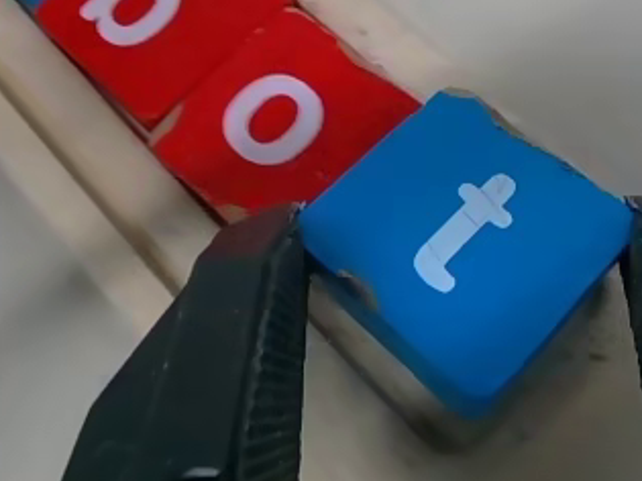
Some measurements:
the blue block at (463, 229) - width (m) = 0.031
